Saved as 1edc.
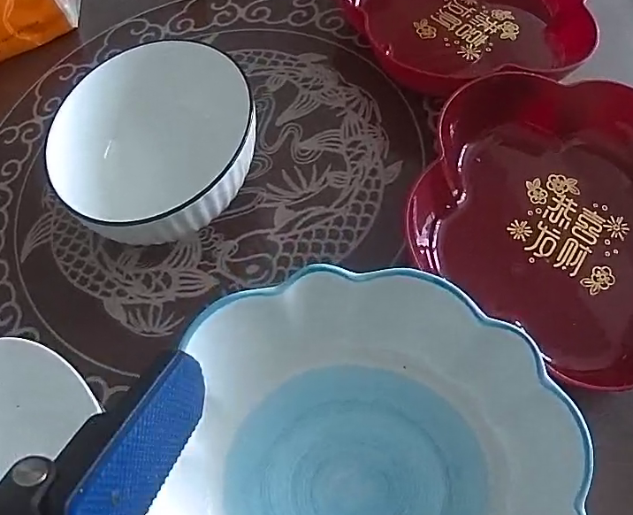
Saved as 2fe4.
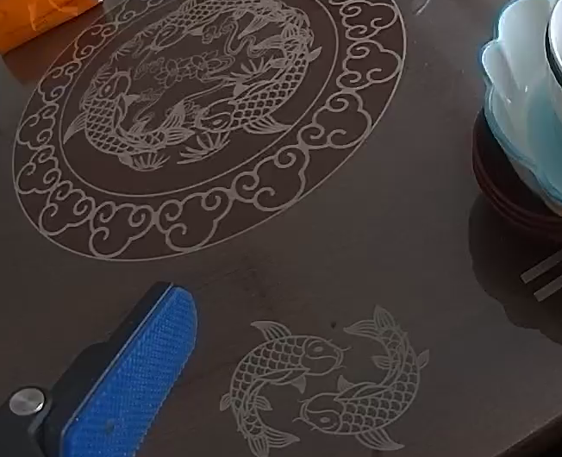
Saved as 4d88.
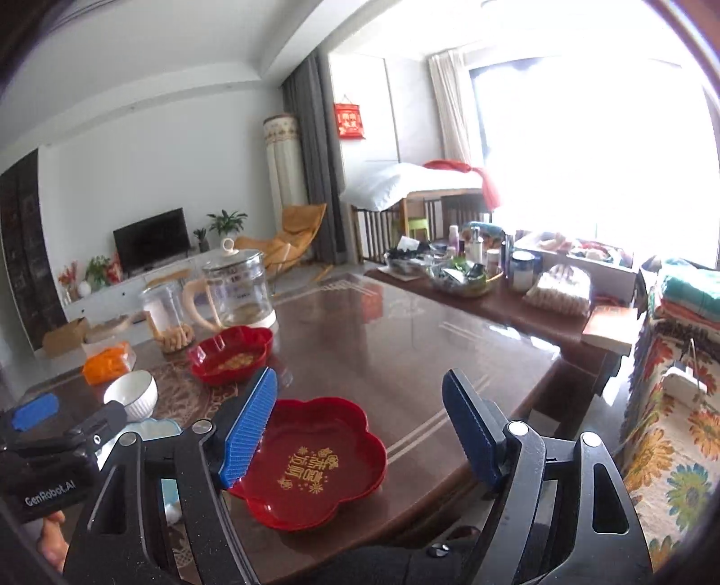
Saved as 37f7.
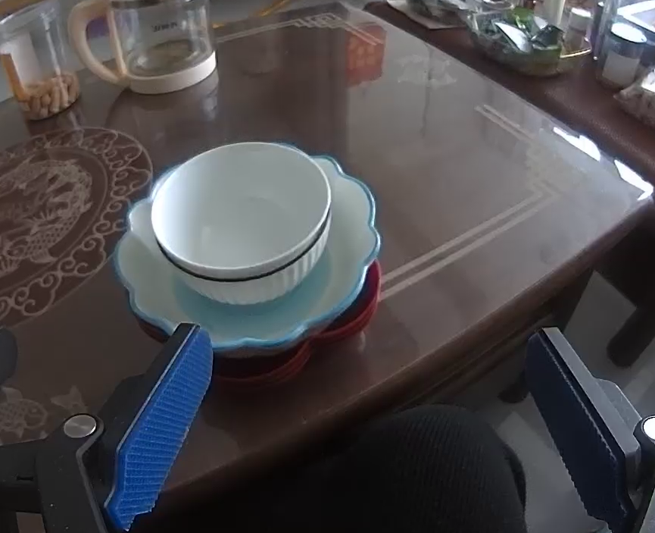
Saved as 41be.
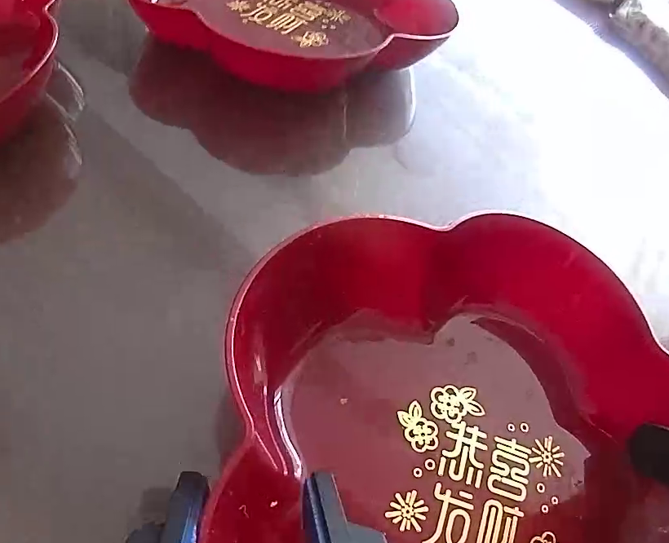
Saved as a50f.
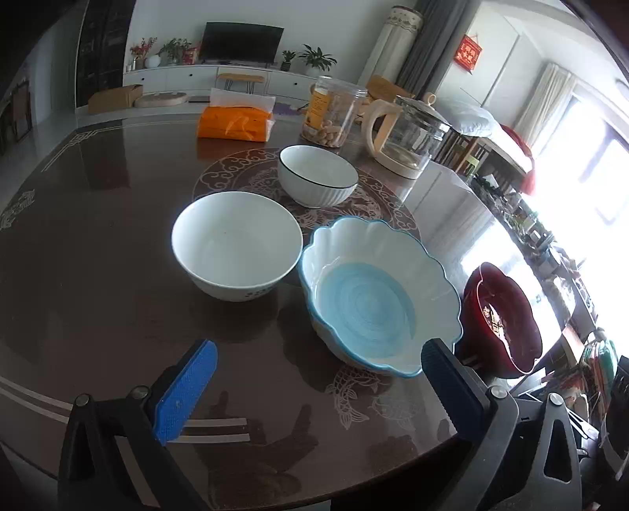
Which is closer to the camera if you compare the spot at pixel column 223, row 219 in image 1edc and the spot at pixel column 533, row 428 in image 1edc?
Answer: The spot at pixel column 533, row 428 in image 1edc
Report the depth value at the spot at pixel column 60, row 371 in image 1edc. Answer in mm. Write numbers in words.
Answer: Two hundred thirteen millimetres
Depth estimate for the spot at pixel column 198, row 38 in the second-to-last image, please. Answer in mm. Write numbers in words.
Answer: Two hundred eleven millimetres
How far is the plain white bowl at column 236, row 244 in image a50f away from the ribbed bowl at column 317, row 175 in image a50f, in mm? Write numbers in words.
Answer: One hundred seventy-eight millimetres
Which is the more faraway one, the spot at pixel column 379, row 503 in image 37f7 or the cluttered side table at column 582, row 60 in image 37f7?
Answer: The cluttered side table at column 582, row 60 in image 37f7
